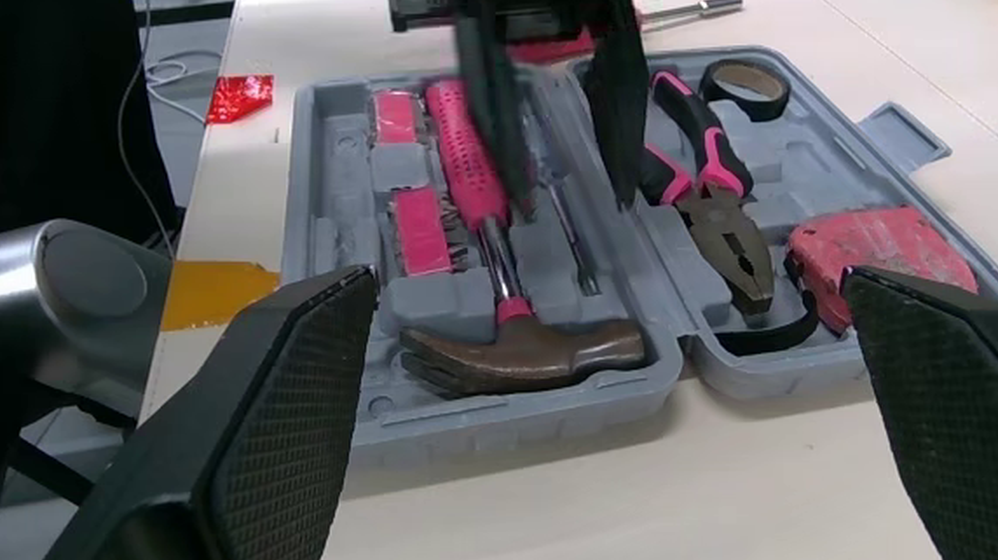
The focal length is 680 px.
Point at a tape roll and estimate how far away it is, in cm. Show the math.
Position in the image: (749, 79)
Edges: (706, 71), (786, 106)
Size in pixels = √((786 - 706)² + (106 - 71)²) = 87 px
Real size ≈ 4.3 cm
Distance from the camera = focal length · real size / size in pixels = 680 · 4.3 / 87 = 33.6 cm
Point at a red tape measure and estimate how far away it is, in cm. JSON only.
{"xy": [883, 243], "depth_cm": 25.1}
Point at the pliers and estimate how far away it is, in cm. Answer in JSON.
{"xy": [707, 184], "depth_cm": 27.7}
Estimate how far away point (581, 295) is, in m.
0.239
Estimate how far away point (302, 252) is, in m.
0.245
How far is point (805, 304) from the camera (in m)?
0.233
